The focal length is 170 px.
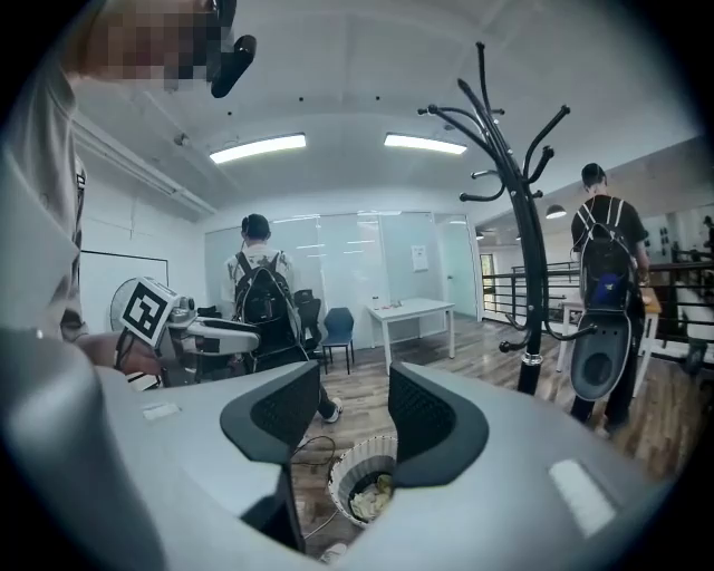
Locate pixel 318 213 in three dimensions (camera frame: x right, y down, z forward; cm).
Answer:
(-62.6, -111.0, 267.4)

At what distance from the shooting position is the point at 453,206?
297.0cm

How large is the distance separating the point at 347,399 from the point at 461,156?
416.3cm

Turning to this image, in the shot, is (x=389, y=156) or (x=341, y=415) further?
(x=389, y=156)

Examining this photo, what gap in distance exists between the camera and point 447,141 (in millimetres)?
1625

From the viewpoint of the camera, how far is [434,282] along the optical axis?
292.6 cm

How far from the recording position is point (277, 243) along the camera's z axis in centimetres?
259.7

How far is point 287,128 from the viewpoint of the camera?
1.811 meters

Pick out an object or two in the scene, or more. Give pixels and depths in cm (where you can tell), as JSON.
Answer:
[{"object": "blue chair", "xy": [338, 329], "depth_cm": 231.0}, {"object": "black backpack", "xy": [264, 300]}]

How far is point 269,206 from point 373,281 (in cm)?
219.1

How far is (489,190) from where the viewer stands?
2.436m

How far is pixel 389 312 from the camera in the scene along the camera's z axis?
200.1 cm

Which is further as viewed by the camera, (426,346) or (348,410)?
(426,346)

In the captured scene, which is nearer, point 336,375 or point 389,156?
point 336,375

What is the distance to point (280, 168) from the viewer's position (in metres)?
2.467

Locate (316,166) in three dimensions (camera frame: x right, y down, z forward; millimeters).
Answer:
(-684, -1954, 2548)

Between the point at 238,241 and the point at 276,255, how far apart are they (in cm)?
223.8

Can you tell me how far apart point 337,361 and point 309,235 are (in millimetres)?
2029
